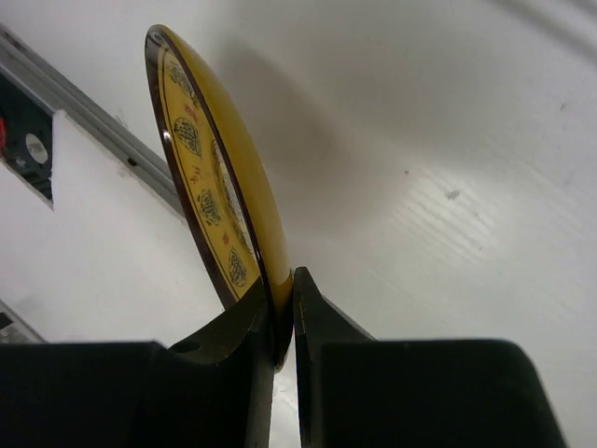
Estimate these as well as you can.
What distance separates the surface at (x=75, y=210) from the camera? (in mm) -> 380 mm
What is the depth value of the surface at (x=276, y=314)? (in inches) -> 4.1 in
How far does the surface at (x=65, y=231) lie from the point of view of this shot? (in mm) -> 409 mm
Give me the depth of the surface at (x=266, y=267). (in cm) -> 10.9 cm
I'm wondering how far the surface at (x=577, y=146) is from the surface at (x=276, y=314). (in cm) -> 15.1 cm
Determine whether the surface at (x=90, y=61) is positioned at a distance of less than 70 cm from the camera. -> Yes
